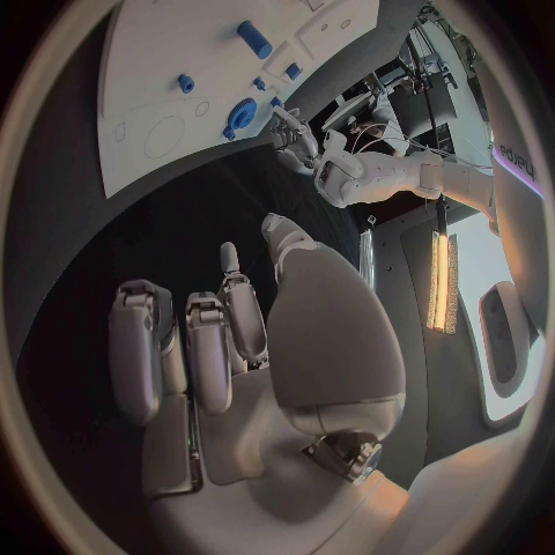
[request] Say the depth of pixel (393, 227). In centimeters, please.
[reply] 213.3 centimeters
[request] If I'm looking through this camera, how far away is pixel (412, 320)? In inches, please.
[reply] 49.4 inches
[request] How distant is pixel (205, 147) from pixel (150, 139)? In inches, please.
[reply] 5.6 inches
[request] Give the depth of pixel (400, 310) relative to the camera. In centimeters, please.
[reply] 141.5 centimeters
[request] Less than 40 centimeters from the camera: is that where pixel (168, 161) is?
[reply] yes
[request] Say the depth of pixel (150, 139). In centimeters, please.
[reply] 13.4 centimeters
